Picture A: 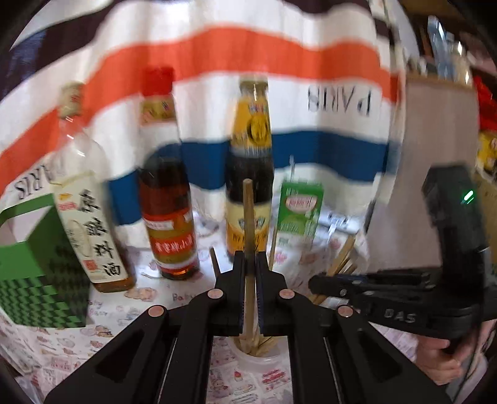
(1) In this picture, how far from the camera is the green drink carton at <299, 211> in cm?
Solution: Maybe 28.1 cm.
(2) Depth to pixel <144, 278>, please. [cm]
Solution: I'd say 22.3 cm.
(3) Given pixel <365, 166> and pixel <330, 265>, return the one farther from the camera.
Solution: Pixel <330, 265> is more distant.
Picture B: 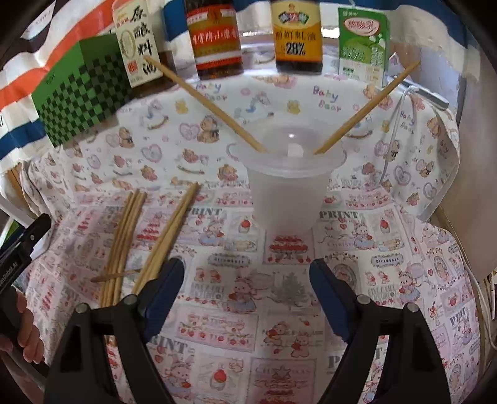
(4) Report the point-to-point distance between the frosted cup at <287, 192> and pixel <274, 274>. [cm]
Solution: Best guess: 7.9 cm.
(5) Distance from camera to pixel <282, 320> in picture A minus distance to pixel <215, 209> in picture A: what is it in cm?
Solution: That's about -18.2 cm.
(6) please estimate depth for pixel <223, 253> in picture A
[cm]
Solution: Around 28.7 cm.
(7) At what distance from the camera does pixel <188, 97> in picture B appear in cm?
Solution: Looks like 18.4 cm.
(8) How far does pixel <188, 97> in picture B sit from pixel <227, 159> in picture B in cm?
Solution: Close to 10.1 cm.
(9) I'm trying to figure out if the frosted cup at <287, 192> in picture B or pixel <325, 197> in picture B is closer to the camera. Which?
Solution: That would be the frosted cup at <287, 192> in picture B.
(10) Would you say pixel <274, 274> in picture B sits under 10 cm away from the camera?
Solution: No.
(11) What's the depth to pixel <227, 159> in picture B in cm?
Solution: That's 25.1 cm.
